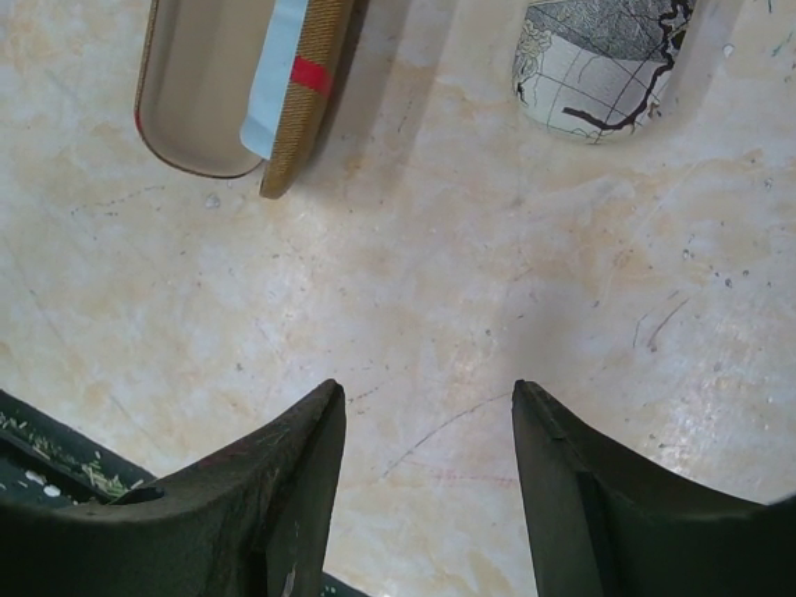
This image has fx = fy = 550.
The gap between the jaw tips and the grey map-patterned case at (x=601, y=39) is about 143 millimeters.
